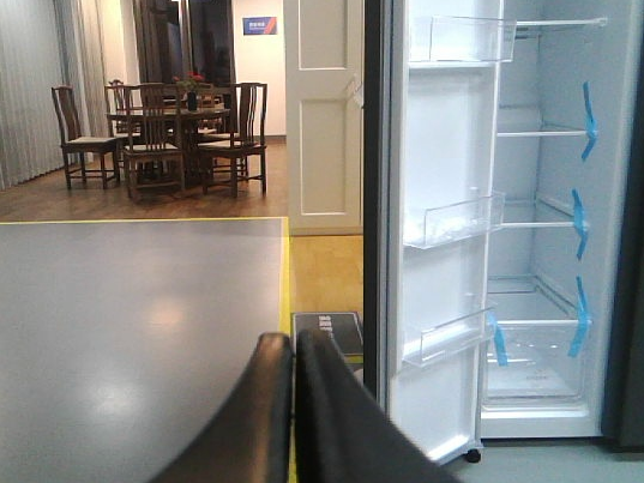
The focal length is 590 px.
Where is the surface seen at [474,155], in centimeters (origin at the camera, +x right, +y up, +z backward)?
(34.8, 19.9, -138.2)

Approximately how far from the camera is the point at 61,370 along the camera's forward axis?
213.8 cm

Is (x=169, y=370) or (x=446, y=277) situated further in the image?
(x=169, y=370)

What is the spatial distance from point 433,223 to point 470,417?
1.960ft

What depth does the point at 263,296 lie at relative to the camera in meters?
2.854

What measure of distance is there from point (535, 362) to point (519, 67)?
922 mm

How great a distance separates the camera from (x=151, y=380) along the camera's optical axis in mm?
2064

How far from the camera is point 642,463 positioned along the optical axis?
1631mm

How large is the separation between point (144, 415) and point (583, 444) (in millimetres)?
1278

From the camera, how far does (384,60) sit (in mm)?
1162

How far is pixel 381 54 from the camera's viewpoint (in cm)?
116.1

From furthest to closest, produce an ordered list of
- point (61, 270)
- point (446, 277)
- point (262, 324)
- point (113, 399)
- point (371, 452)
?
point (61, 270) > point (262, 324) > point (113, 399) > point (446, 277) > point (371, 452)

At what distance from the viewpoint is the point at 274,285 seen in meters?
3.009

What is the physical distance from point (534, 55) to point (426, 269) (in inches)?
38.10

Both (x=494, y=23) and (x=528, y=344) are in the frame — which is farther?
(x=528, y=344)

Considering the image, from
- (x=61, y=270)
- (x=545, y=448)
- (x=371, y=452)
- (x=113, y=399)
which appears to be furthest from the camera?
(x=61, y=270)

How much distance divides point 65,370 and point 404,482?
231.5 cm

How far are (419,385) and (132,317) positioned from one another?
1.613m

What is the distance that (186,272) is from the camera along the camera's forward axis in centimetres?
322.5

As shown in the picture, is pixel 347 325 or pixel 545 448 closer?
pixel 545 448

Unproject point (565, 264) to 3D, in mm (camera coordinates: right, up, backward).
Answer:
(720, -66, -1817)

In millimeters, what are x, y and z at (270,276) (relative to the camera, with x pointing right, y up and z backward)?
(-274, -183, -3140)

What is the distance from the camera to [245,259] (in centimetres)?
344.0
